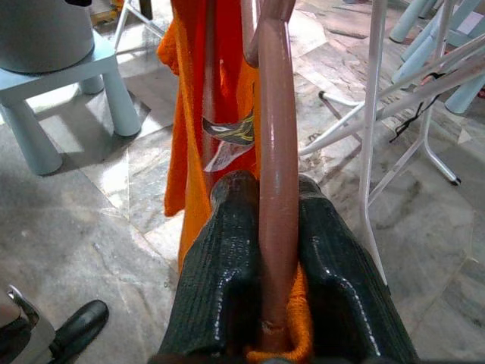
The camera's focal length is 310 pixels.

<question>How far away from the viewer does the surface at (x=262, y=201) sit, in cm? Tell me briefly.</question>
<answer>Roughly 6 centimeters from the viewpoint.</answer>
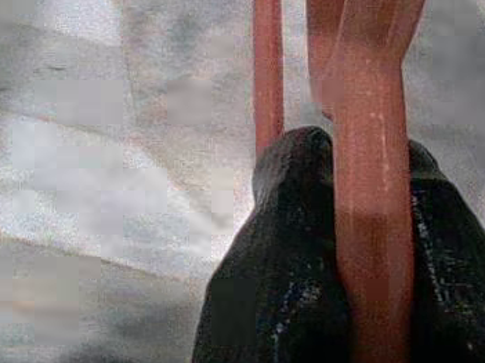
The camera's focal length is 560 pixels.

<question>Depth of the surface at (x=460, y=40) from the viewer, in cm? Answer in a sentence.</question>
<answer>It's about 90 centimeters away.</answer>
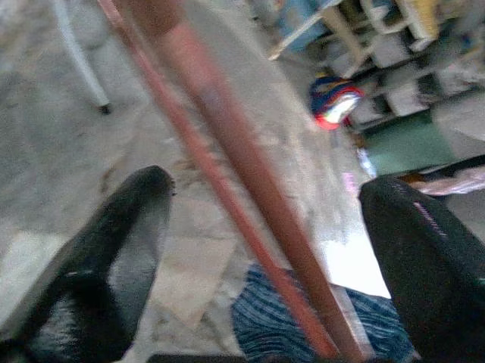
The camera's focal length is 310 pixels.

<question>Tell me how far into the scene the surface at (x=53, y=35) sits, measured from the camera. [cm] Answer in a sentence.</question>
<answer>The surface at (x=53, y=35) sits about 86 centimeters away.</answer>
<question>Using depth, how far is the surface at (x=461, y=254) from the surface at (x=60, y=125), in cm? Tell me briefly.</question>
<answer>Just about 94 centimeters.</answer>
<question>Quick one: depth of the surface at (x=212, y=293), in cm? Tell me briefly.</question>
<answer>102 centimeters or so.</answer>
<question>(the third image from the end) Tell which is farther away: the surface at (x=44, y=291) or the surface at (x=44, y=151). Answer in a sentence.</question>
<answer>That's the surface at (x=44, y=151).</answer>
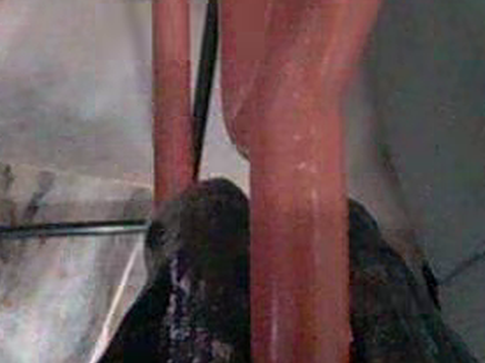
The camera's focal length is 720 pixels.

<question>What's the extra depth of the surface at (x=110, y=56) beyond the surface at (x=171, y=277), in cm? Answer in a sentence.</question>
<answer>My estimate is 90 centimeters.</answer>
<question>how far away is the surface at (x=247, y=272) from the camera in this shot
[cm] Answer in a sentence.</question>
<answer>Its depth is about 7 centimeters.</answer>
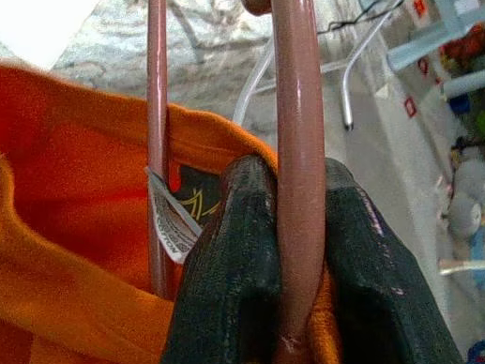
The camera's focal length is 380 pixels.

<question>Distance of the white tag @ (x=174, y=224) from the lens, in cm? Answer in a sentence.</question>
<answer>The camera is 11 centimeters from the white tag @ (x=174, y=224).</answer>
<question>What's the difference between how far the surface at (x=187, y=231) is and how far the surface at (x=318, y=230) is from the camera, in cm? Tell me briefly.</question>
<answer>Around 5 centimeters, I think.</answer>
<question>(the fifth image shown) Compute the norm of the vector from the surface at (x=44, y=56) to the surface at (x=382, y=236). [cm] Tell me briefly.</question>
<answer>About 83 centimeters apart.</answer>
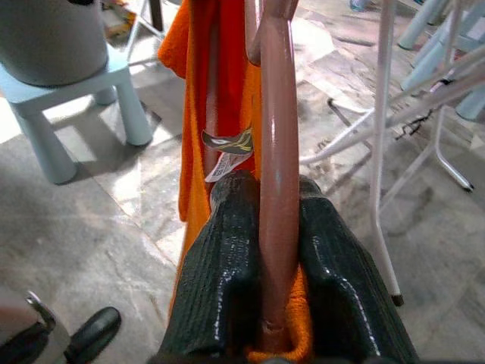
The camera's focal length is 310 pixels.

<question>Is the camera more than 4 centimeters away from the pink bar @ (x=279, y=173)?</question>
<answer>Yes</answer>
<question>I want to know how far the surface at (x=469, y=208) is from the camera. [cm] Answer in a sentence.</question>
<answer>I'd estimate 104 centimeters.</answer>
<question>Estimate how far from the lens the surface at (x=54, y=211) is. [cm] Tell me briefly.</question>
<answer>Looks like 87 centimeters.</answer>
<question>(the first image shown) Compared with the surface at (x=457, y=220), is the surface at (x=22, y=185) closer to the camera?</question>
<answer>Yes</answer>
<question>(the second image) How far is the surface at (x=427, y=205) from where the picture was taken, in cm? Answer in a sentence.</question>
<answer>The camera is 7 centimeters from the surface at (x=427, y=205).</answer>
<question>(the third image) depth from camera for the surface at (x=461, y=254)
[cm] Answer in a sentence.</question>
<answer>The surface at (x=461, y=254) sits about 6 centimeters away.</answer>
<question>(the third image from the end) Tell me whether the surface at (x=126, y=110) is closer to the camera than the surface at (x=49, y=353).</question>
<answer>No</answer>
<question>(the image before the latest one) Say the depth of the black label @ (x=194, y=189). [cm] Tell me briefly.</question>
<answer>Around 12 centimeters.</answer>
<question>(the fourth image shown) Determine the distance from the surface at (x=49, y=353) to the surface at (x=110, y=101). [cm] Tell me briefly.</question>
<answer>About 34 centimeters.</answer>
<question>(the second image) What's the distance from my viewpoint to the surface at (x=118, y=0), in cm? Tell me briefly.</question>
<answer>Depth: 81 centimeters.</answer>
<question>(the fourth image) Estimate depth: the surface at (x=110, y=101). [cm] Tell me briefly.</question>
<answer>Approximately 94 centimeters.</answer>
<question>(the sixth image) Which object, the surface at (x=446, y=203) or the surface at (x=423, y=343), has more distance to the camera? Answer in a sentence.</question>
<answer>That's the surface at (x=446, y=203).</answer>
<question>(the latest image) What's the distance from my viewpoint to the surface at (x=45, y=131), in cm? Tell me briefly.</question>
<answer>81 centimeters, roughly.</answer>
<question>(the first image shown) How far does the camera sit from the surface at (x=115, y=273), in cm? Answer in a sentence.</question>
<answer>I'd estimate 77 centimeters.</answer>
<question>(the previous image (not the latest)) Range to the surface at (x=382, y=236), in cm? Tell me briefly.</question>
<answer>Looks like 6 centimeters.</answer>
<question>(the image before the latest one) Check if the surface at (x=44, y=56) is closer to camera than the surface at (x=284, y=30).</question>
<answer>No</answer>
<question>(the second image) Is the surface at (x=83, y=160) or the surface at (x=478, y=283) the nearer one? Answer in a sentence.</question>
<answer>That's the surface at (x=478, y=283).</answer>
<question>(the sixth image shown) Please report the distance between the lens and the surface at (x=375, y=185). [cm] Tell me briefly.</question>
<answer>About 76 centimeters from the camera.</answer>
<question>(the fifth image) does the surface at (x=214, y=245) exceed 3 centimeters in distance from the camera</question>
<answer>Yes</answer>
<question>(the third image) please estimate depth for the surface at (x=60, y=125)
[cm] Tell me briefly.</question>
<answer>Approximately 82 centimeters.</answer>
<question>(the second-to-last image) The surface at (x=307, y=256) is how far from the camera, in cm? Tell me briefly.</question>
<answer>Roughly 6 centimeters from the viewpoint.</answer>
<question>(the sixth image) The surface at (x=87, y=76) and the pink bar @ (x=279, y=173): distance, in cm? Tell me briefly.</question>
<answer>About 88 centimeters, straight-line.</answer>
